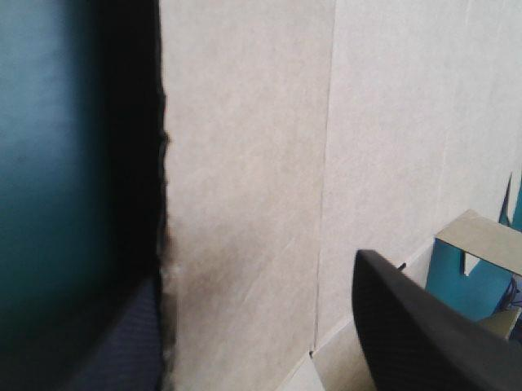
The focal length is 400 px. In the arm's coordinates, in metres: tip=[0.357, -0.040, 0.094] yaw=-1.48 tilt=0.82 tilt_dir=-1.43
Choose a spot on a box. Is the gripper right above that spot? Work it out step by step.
Box: pixel (245, 163)
Spot straight below the gripper: (230, 265)
Gap right in the picture ≈ 0.009 m
Gap up in the picture ≈ 0.032 m
Picture right, in the arm's axes = (cos(yaw), sin(yaw)) = (cos(-1.48), sin(-1.48)) = (0.091, -0.996)
Picture up, in the arm's axes = (-sin(yaw), cos(yaw)) = (0.996, 0.091)
Move = gap right * picture right + gap up * picture up = 0.009 * (0.091, -0.996) + 0.032 * (0.996, 0.091) = (0.033, -0.006) m
New position = tip + move = (0.357, -0.040) + (0.033, -0.006) = (0.390, -0.046) m
Distance to move = sqrt(0.033^2 + (-0.006)^2) = 0.034 m
Lined up (within 0.02 m)? 0.034 >= 0.02, so no
